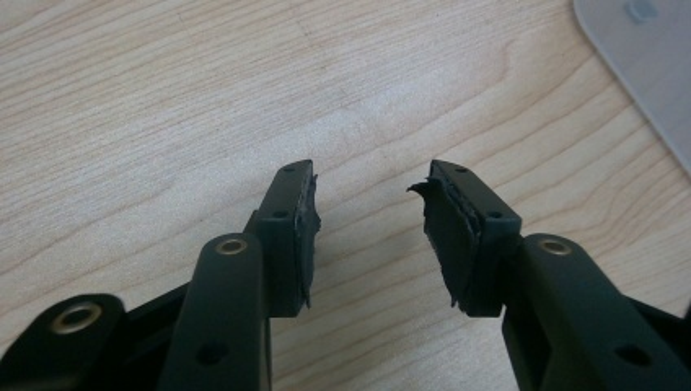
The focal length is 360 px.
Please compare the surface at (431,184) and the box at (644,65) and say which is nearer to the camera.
The surface at (431,184)
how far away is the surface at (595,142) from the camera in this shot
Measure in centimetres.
Approx. 12.8cm
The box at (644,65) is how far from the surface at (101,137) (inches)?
Approx. 7.9in
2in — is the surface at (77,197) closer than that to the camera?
No
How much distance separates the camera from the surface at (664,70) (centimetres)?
Approx. 13.5cm
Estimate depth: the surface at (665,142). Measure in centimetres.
Approx. 12.8cm
